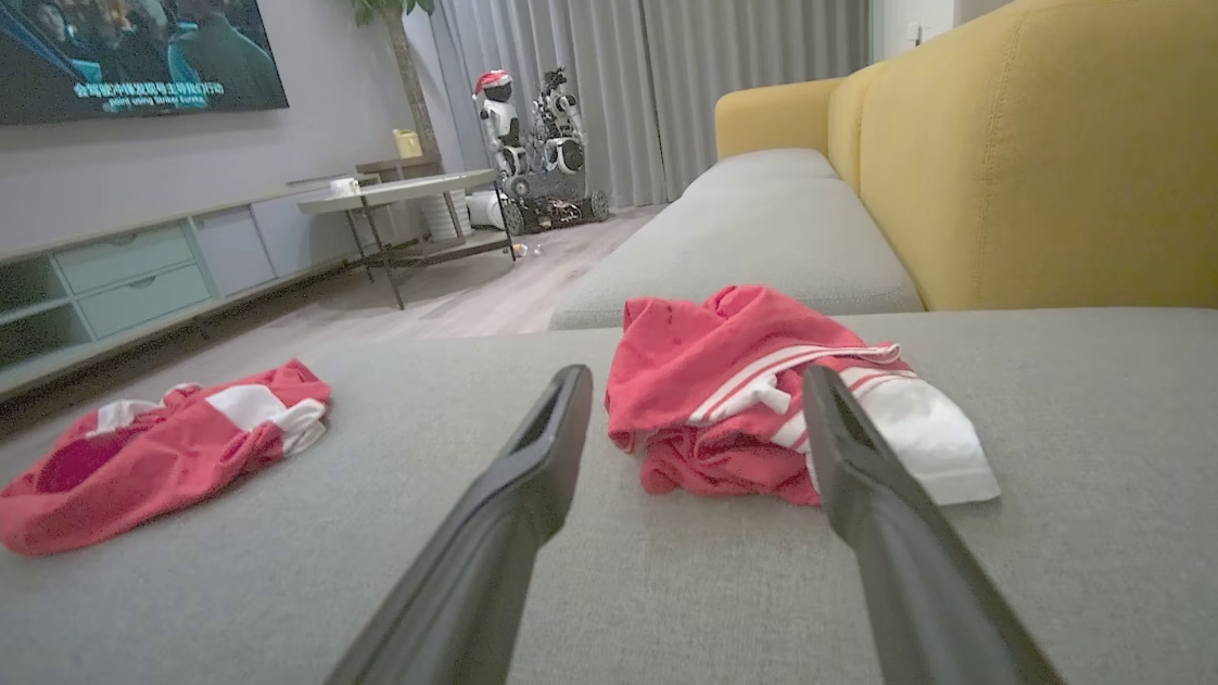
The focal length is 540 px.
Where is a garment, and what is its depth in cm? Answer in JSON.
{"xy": [706, 379], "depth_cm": 30.8}
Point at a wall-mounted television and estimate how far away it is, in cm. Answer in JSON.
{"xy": [131, 40], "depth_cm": 190.3}
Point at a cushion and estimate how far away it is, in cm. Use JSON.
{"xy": [783, 236], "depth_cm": 94.3}
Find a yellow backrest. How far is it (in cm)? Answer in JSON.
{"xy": [1063, 140], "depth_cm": 55.8}
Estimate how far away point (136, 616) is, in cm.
29.3
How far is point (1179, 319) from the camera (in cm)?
47.3
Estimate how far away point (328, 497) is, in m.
0.36
